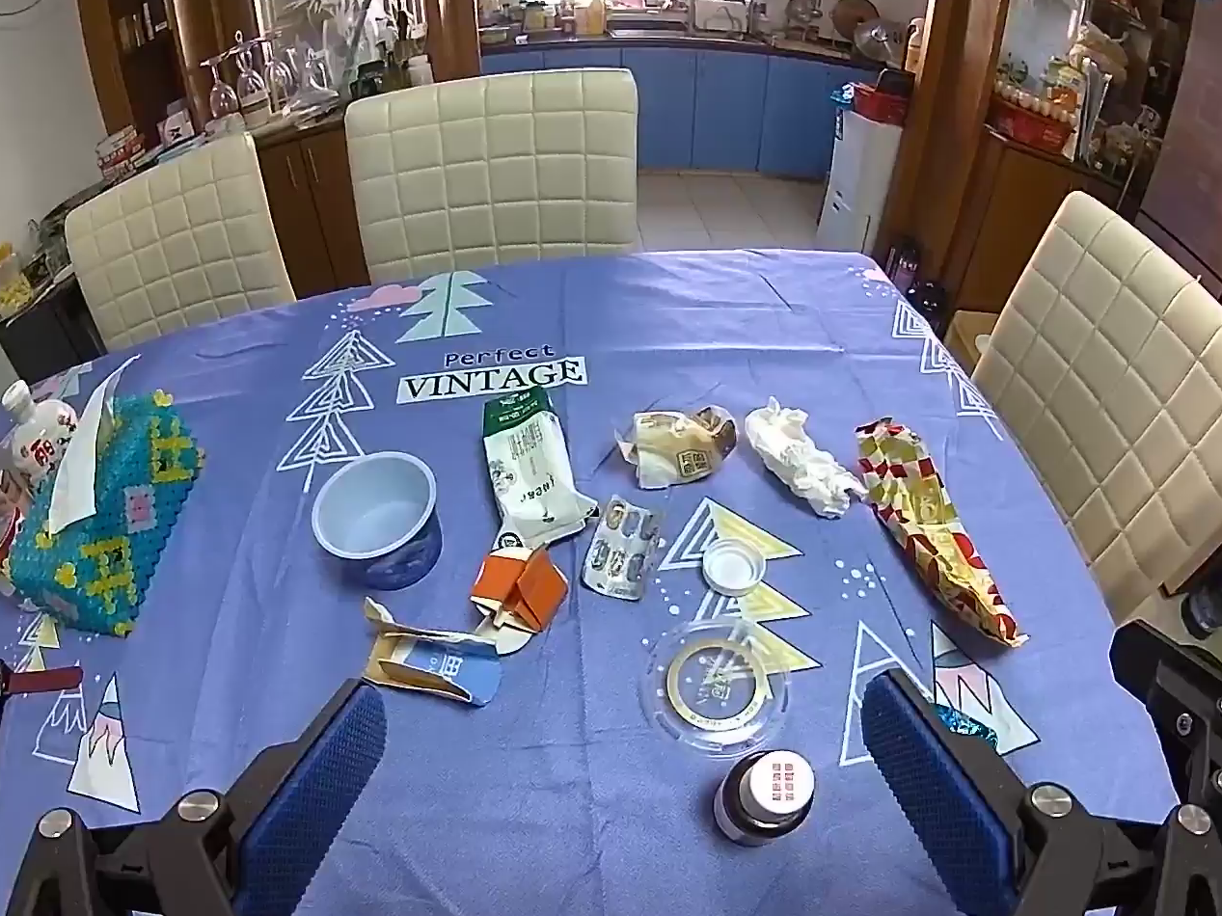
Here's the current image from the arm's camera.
The small dark bottle and the blue cup differ in depth, and the closer of them is the small dark bottle.
Along its longest axis, the pastry wrapper at x=679, y=444 measures 82 millimeters.
The distance between the camera and the pastry wrapper at x=679, y=444 comes out to 405 millimeters.
Between the red-gold snack wrapper at x=930, y=520 and the blue tablecloth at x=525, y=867, the lens is nearest to the blue tablecloth.
The 3D distance between the crumpled tissue at x=801, y=457 and the blue tablecloth comes to 315 millimeters.
In camera coordinates, the milk pouch has a depth of 404 millimeters.
The blister pack measures 44 millimeters across.
